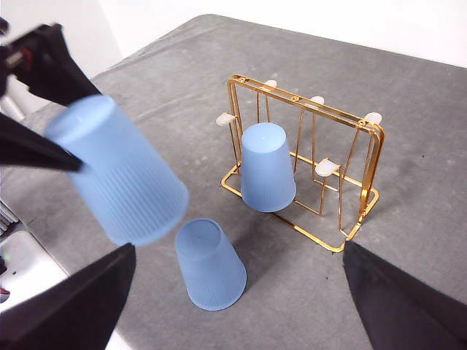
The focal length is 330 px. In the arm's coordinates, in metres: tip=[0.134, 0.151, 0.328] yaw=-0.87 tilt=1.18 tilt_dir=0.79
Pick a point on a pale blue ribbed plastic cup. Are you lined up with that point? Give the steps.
Pale blue ribbed plastic cup: at (133, 193)
Going straight down, the gripper lands: below the picture
Error right in the picture ≈ -0.089 m
Error up in the picture ≈ 0.093 m
Picture right, in the arm's axes = (cos(yaw), sin(yaw)) = (cos(-0.87), sin(-0.87)) = (0.645, -0.764)
Picture up, in the arm's axes = (-sin(yaw), cos(yaw)) = (0.764, 0.645)
Move = error right × picture right + error up × picture up = -0.089 × (0.645, -0.764) + 0.093 × (0.764, 0.645) = (0.014, 0.128) m
Goal = tip + move = (0.134, 0.151) + (0.014, 0.128) = (0.148, 0.279) m
Distance to move = √(0.014² + 0.128²) = 0.129 m
Lined up (within 0.02 m)? 0.129 ≥ 0.02, so no
